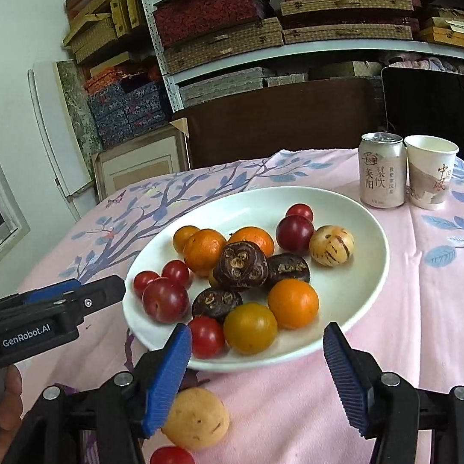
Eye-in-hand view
The distance from the camera to the dark brown fruit at (x=241, y=265) is 20.1 cm.
Of the paper cup at (x=430, y=171) and the beige fruit at (x=197, y=418), the one with the larger depth is the paper cup.
Ranking the white plate at (x=257, y=205) and the drink can at (x=382, y=171) by depth, the farther comes out as the white plate.
The dark brown fruit at (x=241, y=265) is roughly 4.1 cm across.
